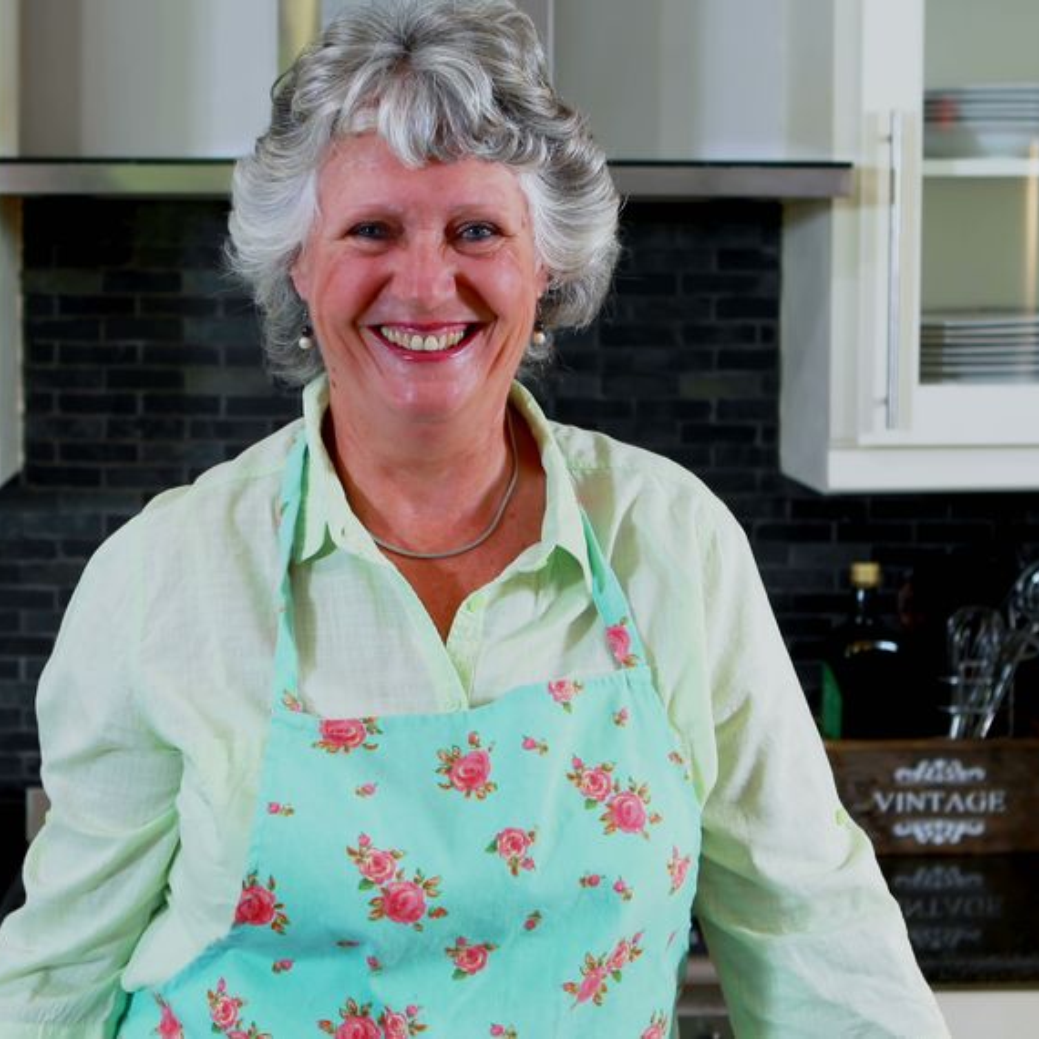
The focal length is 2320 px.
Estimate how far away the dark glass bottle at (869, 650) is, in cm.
286.3
